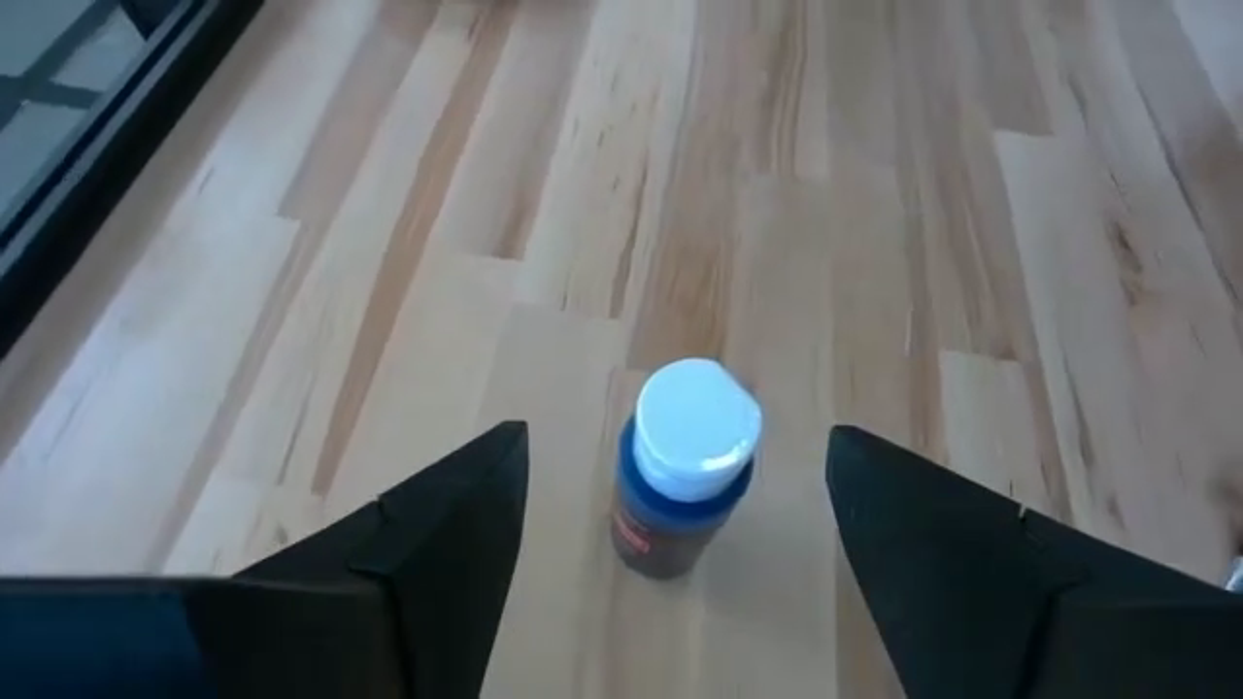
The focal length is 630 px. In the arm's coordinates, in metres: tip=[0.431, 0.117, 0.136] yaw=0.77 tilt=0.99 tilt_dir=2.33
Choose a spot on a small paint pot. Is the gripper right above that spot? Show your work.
Small paint pot: at (678, 488)
Going straight down, the gripper lands at: (650, 627)
Gap right in the picture ≈ 0.001 m
Gap up in the picture ≈ 0.009 m
Picture right, in the arm's axes = (cos(yaw), sin(yaw)) = (cos(0.77), sin(0.77)) = (0.718, 0.696)
Picture up, in the arm's axes = (-sin(yaw), cos(yaw)) = (-0.696, 0.718)
Move = gap right × picture right + gap up × picture up = 0.001 × (0.718, 0.696) + 0.009 × (-0.696, 0.718) = (-0.006, 0.007) m
Target = tip + move = (0.431, 0.117) + (-0.006, 0.007) = (0.425, 0.124) m
Length of the move = √((-0.006)² + 0.007²) = 0.009 m
Lined up (within 0.02 m)? 0.009 < 0.02, so yes
